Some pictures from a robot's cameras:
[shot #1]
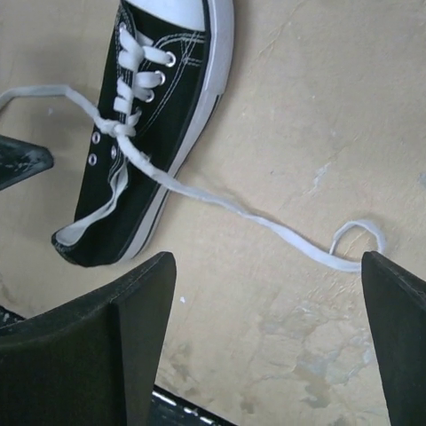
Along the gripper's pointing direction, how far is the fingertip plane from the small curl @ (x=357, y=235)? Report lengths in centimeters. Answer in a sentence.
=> The forward offset of the small curl @ (x=357, y=235) from the gripper's fingertips along the approach axis is 7.9cm.
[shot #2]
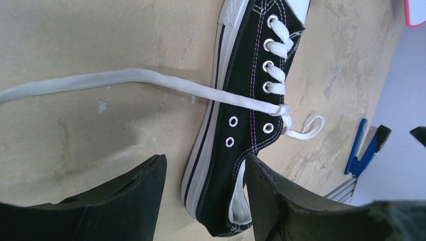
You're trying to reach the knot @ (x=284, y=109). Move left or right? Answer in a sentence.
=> In this image, the knot @ (x=284, y=109) sits on the gripper's right.
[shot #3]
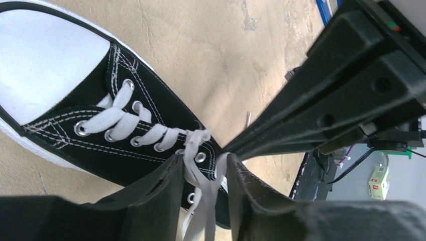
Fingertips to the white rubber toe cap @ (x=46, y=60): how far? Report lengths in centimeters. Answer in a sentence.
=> The straight-line distance between the gripper tips and the white rubber toe cap @ (x=46, y=60) is 10.5cm.
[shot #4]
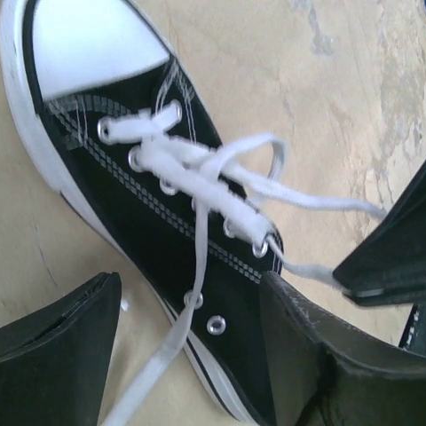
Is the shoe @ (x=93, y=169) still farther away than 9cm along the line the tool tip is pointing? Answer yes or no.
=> no
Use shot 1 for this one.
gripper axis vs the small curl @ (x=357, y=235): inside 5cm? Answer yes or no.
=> no
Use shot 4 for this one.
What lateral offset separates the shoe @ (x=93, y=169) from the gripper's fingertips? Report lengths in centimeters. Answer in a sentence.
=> Taken left-right from the claw, the shoe @ (x=93, y=169) is located 3.9cm left.
